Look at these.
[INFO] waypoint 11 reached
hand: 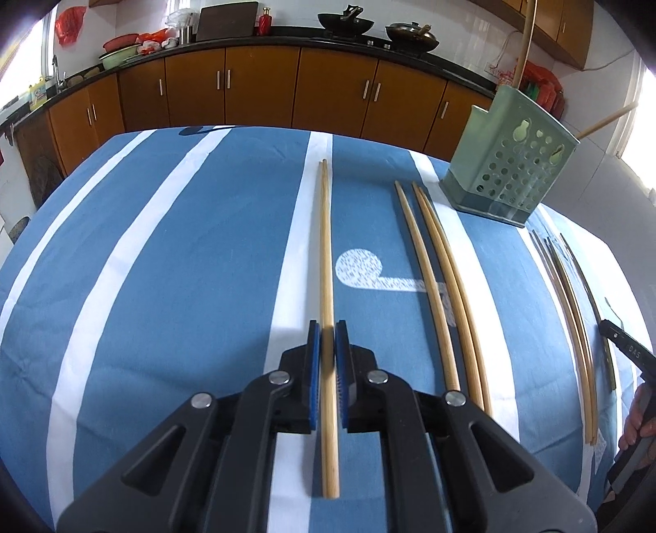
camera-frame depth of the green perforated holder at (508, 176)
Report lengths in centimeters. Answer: 19.4
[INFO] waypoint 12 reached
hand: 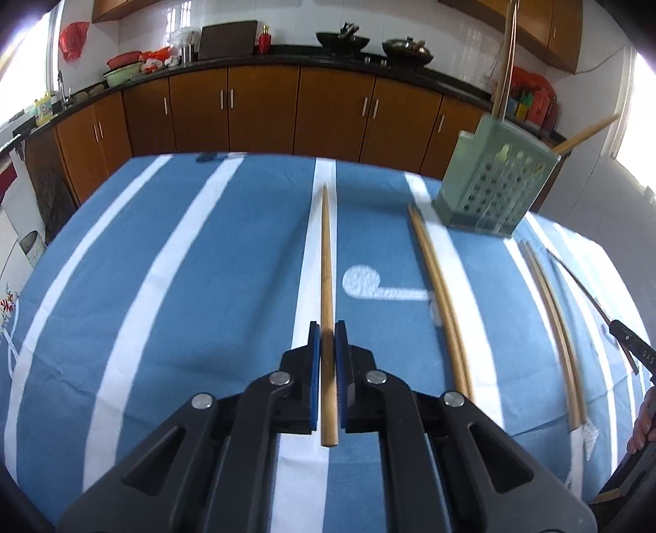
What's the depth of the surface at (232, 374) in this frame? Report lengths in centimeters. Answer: 13.6
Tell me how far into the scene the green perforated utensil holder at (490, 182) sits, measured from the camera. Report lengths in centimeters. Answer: 22.3
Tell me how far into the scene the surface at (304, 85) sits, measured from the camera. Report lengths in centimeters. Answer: 100.5
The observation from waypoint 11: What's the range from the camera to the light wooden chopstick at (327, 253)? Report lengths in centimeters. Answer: 15.9
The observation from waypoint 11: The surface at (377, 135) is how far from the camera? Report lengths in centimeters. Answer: 120.5
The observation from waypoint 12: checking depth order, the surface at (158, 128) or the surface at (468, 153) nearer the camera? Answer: surface at (468, 153)
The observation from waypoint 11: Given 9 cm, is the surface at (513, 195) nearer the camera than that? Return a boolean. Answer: false
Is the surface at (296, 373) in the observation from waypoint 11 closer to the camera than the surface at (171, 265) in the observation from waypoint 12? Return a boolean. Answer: true
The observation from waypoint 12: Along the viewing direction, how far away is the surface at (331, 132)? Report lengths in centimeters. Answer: 120.4
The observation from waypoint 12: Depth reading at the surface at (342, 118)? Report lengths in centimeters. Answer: 114.1
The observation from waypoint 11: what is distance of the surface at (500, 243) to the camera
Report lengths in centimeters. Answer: 21.3
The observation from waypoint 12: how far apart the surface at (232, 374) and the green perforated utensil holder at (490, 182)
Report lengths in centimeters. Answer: 29.7
